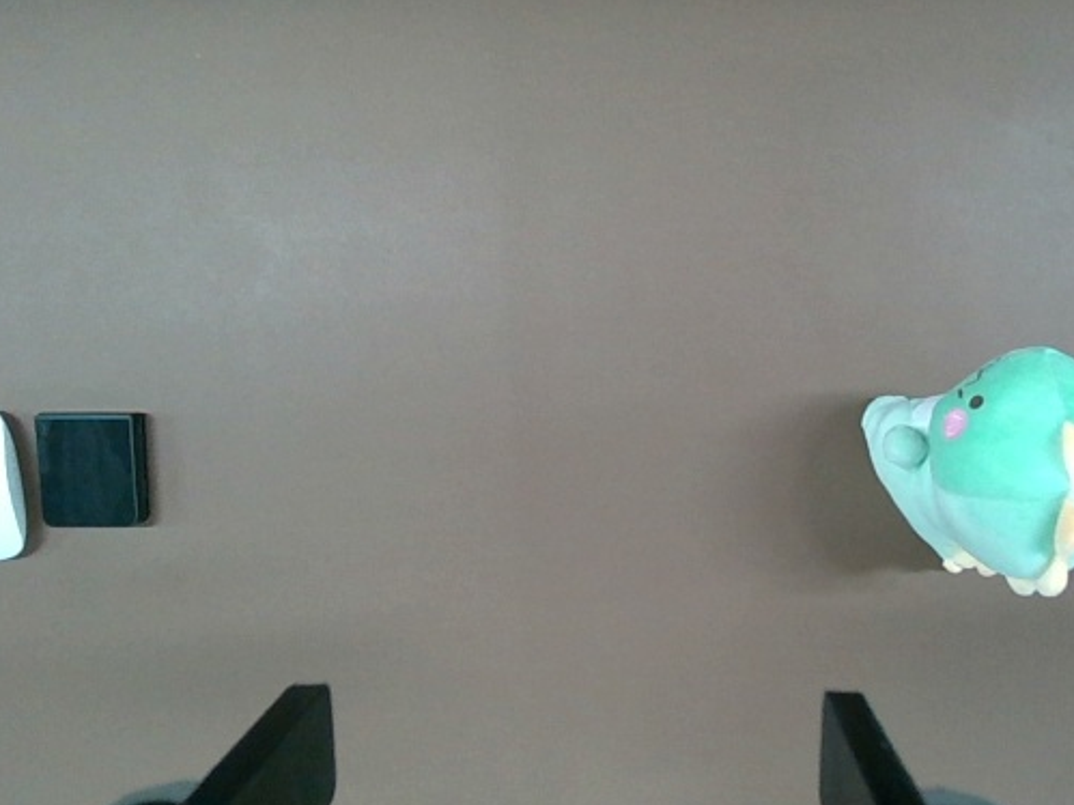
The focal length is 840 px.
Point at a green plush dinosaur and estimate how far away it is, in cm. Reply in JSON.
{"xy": [1010, 468], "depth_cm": 42.8}
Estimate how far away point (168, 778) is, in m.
0.640
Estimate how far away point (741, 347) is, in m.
0.599
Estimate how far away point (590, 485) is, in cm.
61.1
